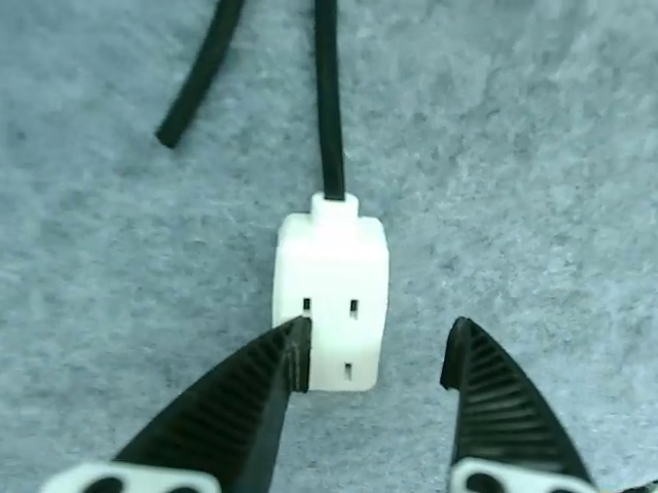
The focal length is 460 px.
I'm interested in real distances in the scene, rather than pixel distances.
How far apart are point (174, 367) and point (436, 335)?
87 millimetres

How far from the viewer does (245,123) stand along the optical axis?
0.364 ft

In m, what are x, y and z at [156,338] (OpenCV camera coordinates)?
(-0.058, 0.028, 0.145)

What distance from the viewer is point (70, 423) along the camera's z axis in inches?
6.31

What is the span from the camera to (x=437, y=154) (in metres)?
0.121

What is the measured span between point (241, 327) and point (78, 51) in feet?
0.281

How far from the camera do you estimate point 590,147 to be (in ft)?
0.409

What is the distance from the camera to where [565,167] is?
0.417ft

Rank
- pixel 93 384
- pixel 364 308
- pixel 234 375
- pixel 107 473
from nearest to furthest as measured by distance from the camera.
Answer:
pixel 107 473
pixel 234 375
pixel 364 308
pixel 93 384

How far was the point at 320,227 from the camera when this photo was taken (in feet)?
0.393

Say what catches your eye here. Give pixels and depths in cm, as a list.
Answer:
- white outlet socket (332, 276): 12.2 cm

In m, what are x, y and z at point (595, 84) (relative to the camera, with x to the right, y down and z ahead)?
(0.063, -0.040, 0.115)

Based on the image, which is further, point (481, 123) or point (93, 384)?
point (93, 384)

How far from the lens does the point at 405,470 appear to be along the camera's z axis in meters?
0.200

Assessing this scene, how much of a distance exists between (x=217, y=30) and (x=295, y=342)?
7.2 cm

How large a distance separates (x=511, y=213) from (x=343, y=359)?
0.211 ft

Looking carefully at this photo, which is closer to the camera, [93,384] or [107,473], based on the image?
[107,473]

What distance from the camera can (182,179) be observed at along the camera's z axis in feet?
0.384
